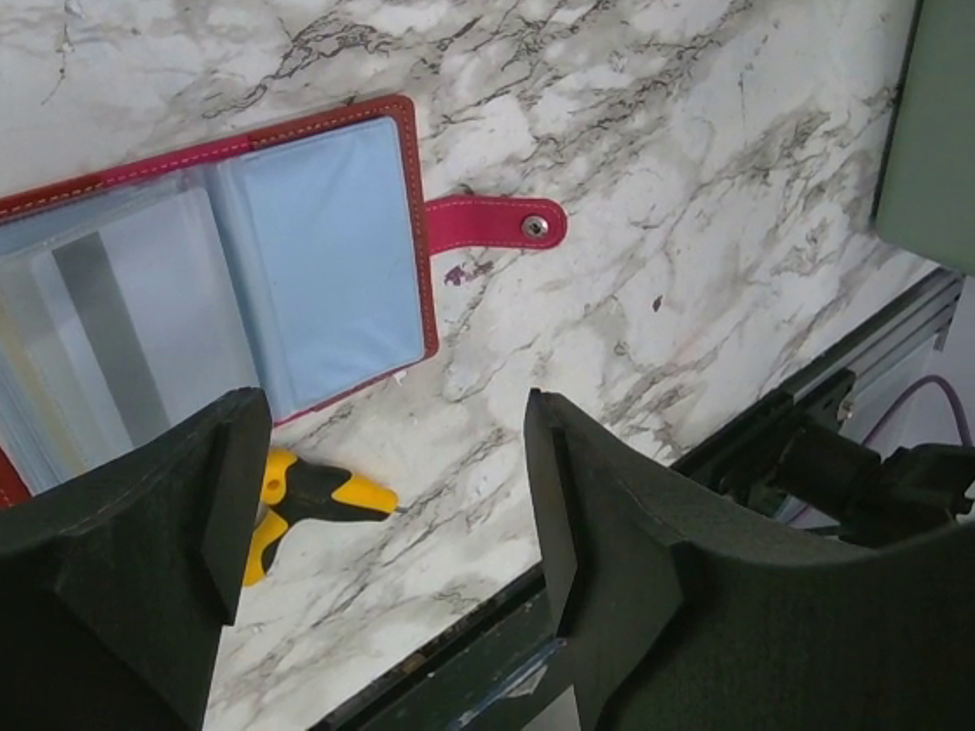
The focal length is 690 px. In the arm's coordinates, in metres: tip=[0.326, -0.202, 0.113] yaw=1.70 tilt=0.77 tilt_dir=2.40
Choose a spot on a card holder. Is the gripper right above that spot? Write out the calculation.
Card holder: pixel (89, 307)
Going straight down, the gripper lands at: (237, 292)
Offset right in the image ≈ -0.044 m
Offset up in the image ≈ 0.009 m (measured in the arm's xy plane; from this camera angle, the point appears below the landing spot)
Image right, in the arm's axes = (cos(yaw), sin(yaw)) = (cos(1.70), sin(1.70)) = (-0.129, 0.992)
Image up, in the arm's axes = (-sin(yaw), cos(yaw)) = (-0.992, -0.129)
Move = offset right × image right + offset up × image up = -0.044 × (-0.129, 0.992) + 0.009 × (-0.992, -0.129) = (-0.003, -0.045) m
Target = tip + move = (0.326, -0.202) + (-0.003, -0.045) = (0.323, -0.247) m
Length of the move = √((-0.003)² + (-0.045)²) = 0.045 m
Lined up (within 0.02 m)? 0.045 ≥ 0.02, so no
